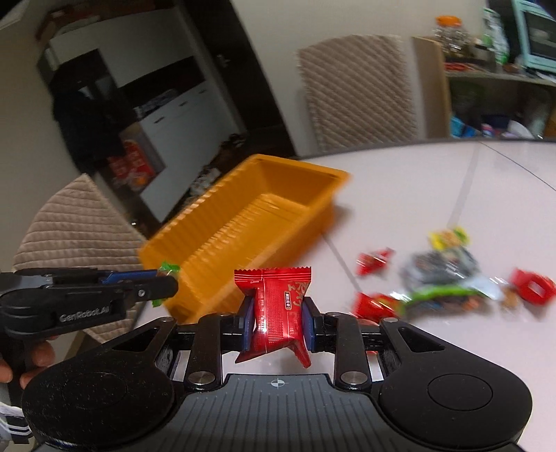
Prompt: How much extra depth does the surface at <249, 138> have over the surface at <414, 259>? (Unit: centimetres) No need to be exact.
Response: 268

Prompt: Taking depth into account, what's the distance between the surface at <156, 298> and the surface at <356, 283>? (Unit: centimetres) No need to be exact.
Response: 21

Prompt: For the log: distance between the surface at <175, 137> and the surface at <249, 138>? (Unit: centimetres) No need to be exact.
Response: 102

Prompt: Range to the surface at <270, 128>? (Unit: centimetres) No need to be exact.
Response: 289

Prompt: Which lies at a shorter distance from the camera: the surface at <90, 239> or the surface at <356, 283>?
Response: surface at <356, 283>

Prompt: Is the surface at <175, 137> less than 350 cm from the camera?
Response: Yep

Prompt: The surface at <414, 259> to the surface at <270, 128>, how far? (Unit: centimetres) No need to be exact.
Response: 298

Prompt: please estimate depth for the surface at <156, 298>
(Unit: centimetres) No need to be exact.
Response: 18

